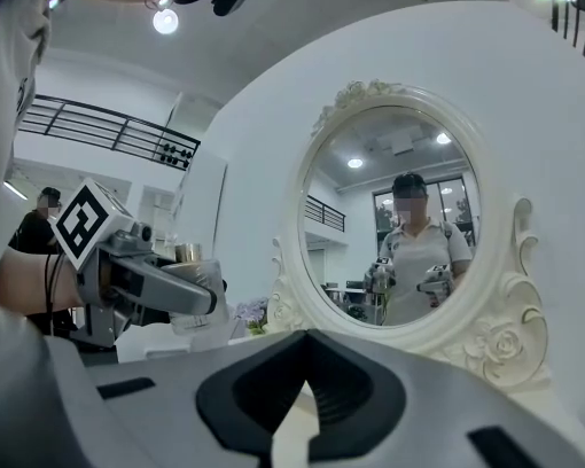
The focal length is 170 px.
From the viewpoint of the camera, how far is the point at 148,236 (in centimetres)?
18.0

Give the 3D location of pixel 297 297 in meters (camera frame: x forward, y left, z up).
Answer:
(0.438, -0.013, -0.168)

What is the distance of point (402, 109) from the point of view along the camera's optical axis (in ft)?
1.140

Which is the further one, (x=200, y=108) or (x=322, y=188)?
(x=200, y=108)

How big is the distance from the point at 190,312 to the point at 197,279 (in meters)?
0.034

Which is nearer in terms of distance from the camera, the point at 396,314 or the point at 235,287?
the point at 396,314

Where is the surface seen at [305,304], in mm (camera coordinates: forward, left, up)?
(416, -32, -179)

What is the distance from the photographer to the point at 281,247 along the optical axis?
519mm

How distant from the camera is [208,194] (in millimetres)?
1191

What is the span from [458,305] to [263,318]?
20.50 inches

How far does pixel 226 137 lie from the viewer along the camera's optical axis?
162.6cm

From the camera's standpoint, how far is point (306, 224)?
0.522 meters

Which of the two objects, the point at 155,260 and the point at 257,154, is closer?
the point at 155,260

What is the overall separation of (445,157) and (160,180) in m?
4.011

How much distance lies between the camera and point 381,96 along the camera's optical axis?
1.189 feet

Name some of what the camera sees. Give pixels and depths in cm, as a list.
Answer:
- jar (209, 272): 16.1 cm

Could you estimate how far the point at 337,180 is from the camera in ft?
1.561

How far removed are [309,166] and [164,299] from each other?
52.0 centimetres
